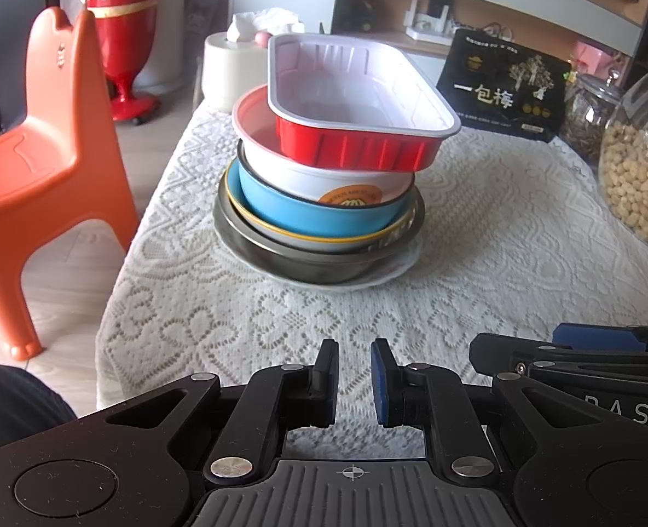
excess range of the point at (166, 187) relative to the blue bowl seen at (290, 203) (mm) ... 149
Euclidean the pale plate seen at (394, 273)–the point at (136, 258) (mm) ... 221
dist the blue bowl seen at (290, 203) to the point at (224, 119) (mm) ... 345
the point at (629, 140) vs the red foil tray seen at (351, 107) depth delta (mm) ... 140
farther one between the point at (215, 502) and the yellow-rimmed dish seen at (290, 237) ... yellow-rimmed dish seen at (290, 237)
the point at (126, 381) depth from viewpoint (mm) ... 255
the pale plate seen at (394, 273)-to-point at (479, 256) depth gap (mm) ... 89
depth reading for the point at (224, 119) (mm) ... 545
